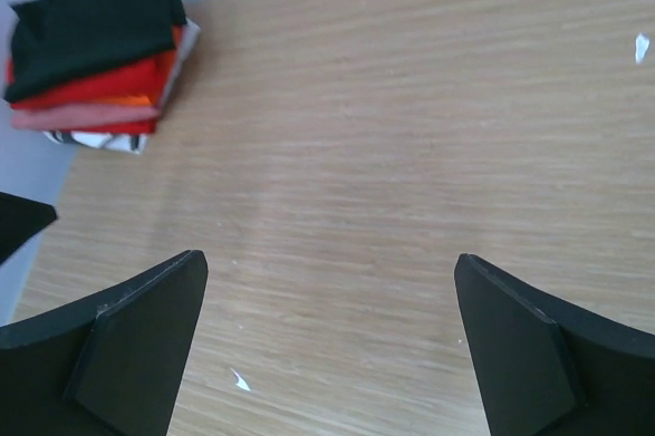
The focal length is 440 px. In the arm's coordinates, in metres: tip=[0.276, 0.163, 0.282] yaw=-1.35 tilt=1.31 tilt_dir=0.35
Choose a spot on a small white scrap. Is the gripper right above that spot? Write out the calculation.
Small white scrap: at (642, 42)
Spot straight below the gripper: (471, 343)
Error right in the picture: about 0.183 m
Error up in the picture: about 0.254 m
Picture right, in the arm's axes = (cos(yaw), sin(yaw)) = (cos(-1.35), sin(-1.35)) = (0.219, -0.976)
Picture up, in the arm's axes = (-sin(yaw), cos(yaw)) = (0.976, 0.219)
Move = error right * picture right + error up * picture up = 0.183 * (0.219, -0.976) + 0.254 * (0.976, 0.219) = (0.288, -0.123) m
New position = tip + move = (0.276, 0.163) + (0.288, -0.123) = (0.564, 0.040) m
Distance to move = sqrt(0.288^2 + (-0.123)^2) = 0.313 m
Lined up (within 0.02 m)? 0.313 >= 0.02, so no
